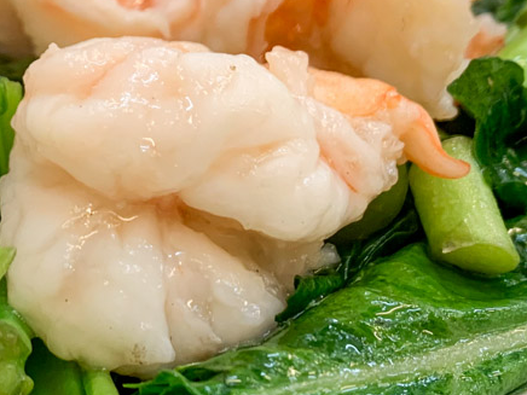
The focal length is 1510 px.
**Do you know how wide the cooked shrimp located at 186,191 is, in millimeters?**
Roughly 59 millimeters.

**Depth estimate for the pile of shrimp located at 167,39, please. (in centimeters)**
Depth: 24.0 centimeters.

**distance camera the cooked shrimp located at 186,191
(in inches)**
Estimated at 8.0 inches.

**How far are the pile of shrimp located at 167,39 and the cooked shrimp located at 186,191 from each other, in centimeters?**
Close to 4.3 centimeters.

